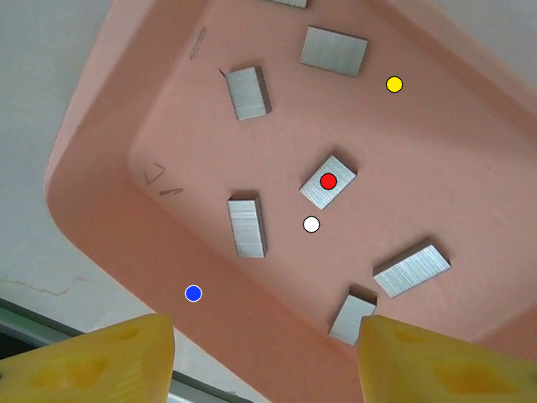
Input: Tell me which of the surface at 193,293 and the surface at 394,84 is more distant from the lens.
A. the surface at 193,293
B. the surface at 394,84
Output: A. the surface at 193,293
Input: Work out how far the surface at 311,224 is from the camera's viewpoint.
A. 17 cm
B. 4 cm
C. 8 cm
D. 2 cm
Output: A. 17 cm
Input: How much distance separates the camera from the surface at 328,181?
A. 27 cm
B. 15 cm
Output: B. 15 cm
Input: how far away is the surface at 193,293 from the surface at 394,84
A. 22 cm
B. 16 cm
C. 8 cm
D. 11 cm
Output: D. 11 cm
